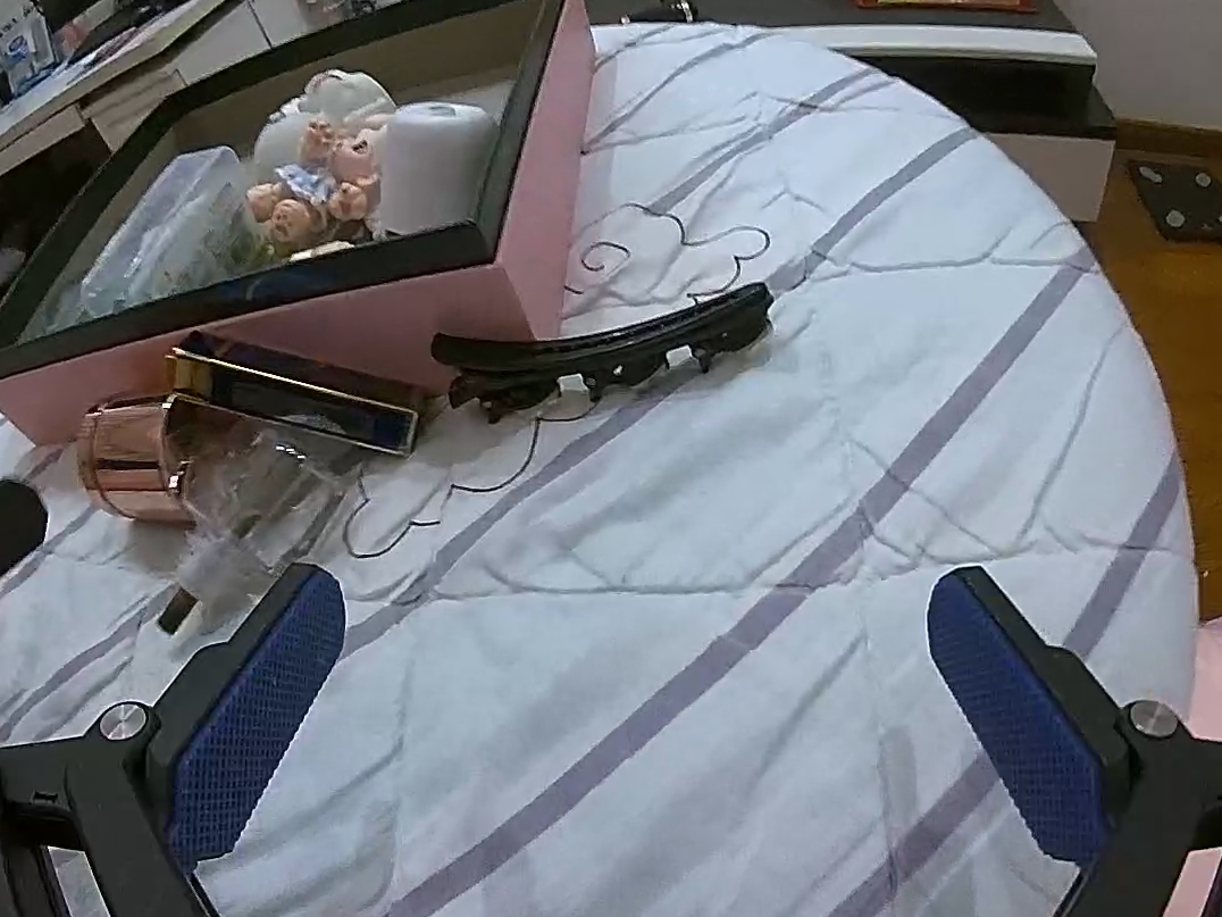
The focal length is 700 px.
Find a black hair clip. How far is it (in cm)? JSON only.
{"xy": [612, 347], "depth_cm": 18.7}
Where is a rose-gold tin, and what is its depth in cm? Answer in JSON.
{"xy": [130, 466], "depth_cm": 17.7}
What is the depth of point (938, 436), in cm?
16.2
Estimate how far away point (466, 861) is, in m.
0.120
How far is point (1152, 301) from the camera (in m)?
0.980
